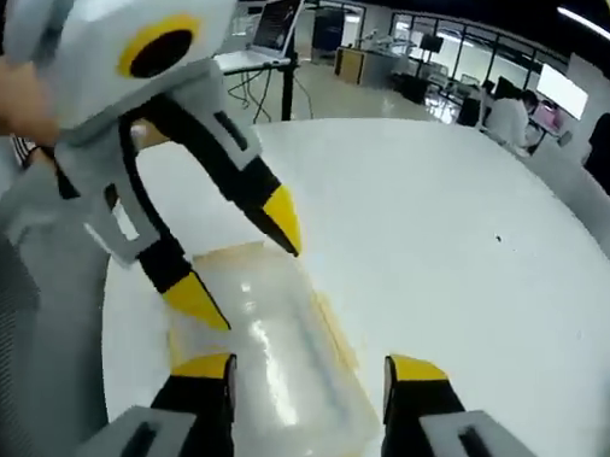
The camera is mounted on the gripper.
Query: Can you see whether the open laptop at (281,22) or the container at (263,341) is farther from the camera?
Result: the open laptop
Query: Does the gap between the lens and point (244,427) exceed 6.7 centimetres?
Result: yes
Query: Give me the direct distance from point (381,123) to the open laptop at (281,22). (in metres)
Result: about 0.414 metres
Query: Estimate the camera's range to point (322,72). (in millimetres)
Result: about 4862 millimetres
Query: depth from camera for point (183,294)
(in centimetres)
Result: about 11.7 centimetres
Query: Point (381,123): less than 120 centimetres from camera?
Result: yes
